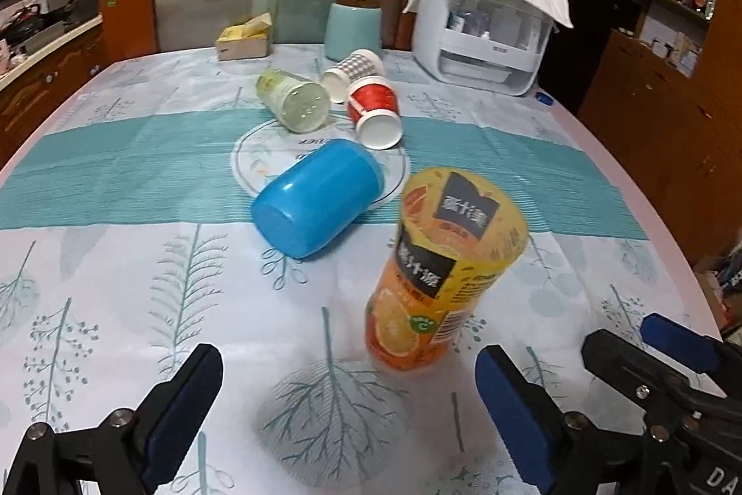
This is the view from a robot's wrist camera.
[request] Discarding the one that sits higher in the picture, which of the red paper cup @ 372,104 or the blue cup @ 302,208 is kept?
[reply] the blue cup
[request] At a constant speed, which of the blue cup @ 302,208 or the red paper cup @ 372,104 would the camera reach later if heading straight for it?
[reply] the red paper cup
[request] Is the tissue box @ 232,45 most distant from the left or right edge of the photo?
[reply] right
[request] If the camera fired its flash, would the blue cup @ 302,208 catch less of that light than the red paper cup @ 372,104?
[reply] no
